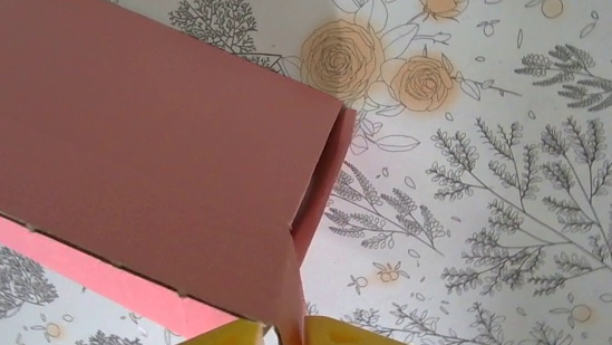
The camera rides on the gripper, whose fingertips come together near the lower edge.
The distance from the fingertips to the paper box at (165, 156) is 6.6 cm.
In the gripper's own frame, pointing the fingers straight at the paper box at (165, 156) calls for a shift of 3.5 cm to the left and 2.0 cm up.
